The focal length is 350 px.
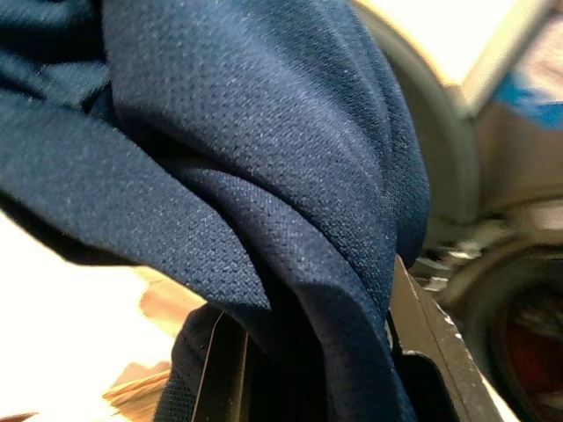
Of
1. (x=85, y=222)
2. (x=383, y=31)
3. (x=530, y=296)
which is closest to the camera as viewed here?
(x=85, y=222)

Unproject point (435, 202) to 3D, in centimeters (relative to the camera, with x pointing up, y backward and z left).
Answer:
(0.9, -29.8, -13.7)

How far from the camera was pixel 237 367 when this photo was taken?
0.218ft

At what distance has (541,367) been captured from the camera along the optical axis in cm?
39.9

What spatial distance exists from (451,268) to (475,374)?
0.313 metres

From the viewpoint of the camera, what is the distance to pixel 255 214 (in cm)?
5.9

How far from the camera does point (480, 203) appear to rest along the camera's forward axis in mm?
302

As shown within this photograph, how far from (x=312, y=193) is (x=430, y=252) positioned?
30.9 cm

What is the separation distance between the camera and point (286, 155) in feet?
0.200

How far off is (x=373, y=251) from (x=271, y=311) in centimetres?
2.4

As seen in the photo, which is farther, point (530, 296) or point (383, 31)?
point (530, 296)

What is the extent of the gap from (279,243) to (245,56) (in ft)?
0.112

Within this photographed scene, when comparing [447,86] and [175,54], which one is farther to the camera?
[447,86]

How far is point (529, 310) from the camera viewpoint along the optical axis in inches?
14.10

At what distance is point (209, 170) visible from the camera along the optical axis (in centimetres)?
6.1

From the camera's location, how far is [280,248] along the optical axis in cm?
5.8

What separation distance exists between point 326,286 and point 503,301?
0.388 m

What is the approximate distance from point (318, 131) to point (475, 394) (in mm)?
55

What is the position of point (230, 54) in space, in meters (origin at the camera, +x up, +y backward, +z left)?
(0.028, -0.060, 0.008)

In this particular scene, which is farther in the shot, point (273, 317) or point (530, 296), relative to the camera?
point (530, 296)

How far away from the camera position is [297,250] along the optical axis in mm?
58

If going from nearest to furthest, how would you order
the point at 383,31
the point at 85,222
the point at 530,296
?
the point at 85,222 → the point at 383,31 → the point at 530,296

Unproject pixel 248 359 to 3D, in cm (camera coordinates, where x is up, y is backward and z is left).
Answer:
(-2.9, -6.8, 0.6)
